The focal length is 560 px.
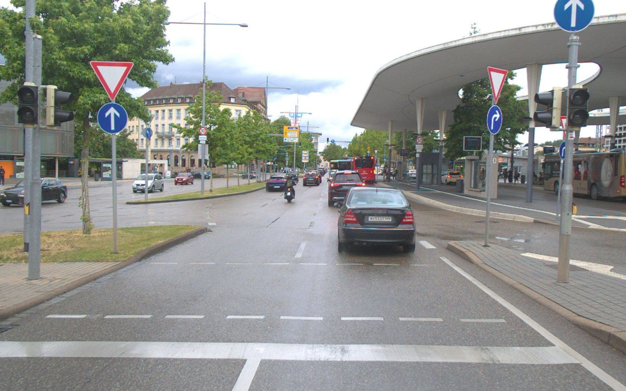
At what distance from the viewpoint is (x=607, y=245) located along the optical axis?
1285 centimetres

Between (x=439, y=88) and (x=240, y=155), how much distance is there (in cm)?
1878

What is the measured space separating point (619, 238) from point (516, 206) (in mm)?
9951

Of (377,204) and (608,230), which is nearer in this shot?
(377,204)

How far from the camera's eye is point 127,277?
8941 millimetres

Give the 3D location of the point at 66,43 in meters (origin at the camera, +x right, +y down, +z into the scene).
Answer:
(-5.57, -3.29, 12.72)

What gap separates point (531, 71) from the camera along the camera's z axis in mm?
29702

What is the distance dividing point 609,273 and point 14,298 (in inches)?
334

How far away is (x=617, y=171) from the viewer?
3225cm

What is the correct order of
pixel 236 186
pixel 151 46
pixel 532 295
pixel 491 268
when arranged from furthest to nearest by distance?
pixel 236 186
pixel 151 46
pixel 491 268
pixel 532 295

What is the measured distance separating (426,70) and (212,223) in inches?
791

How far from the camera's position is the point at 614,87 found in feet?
127

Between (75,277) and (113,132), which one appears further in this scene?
(113,132)

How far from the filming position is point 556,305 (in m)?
6.89

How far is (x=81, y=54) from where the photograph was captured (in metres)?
12.5

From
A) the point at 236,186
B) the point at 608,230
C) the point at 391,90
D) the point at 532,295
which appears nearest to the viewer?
the point at 532,295

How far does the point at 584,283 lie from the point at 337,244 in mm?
6225

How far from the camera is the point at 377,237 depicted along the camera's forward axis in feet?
36.3

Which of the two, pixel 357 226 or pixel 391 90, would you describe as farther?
pixel 391 90

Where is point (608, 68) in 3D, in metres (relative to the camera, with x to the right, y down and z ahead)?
(17.89, -7.32, 33.46)

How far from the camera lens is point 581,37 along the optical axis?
8276 millimetres

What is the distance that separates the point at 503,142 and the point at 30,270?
122ft

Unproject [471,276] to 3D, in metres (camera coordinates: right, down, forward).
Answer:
(2.51, 1.23, 8.84)
